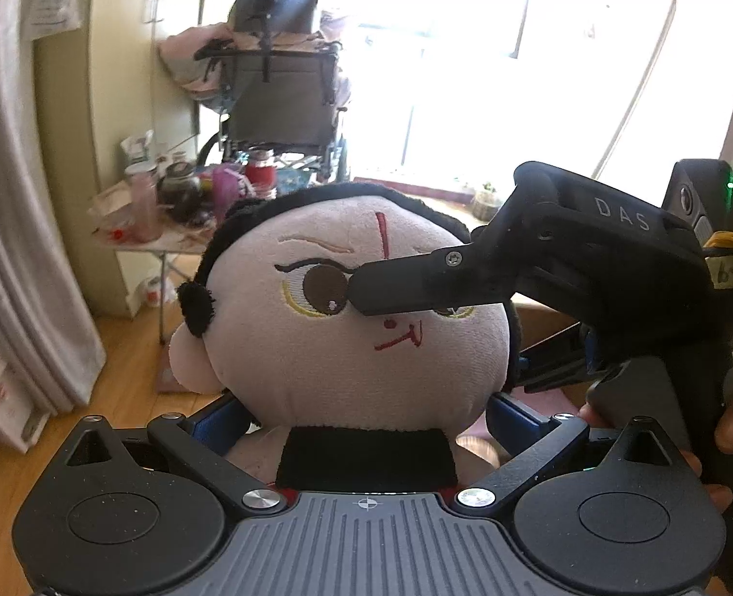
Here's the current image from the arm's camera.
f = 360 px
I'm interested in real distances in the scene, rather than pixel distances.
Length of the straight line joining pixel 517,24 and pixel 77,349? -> 276.6 centimeters
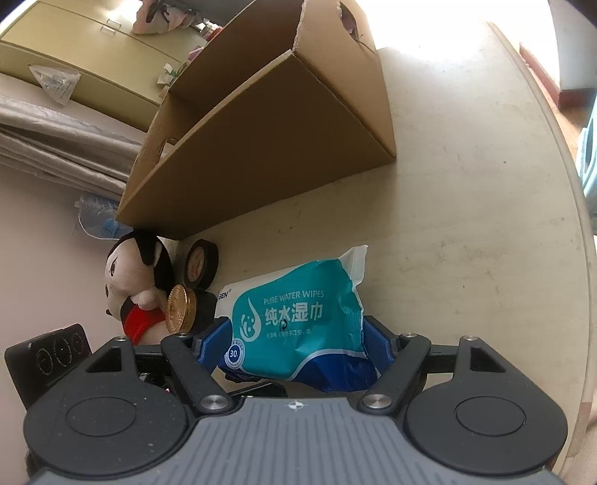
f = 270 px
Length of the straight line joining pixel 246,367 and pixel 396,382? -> 8.7 centimeters
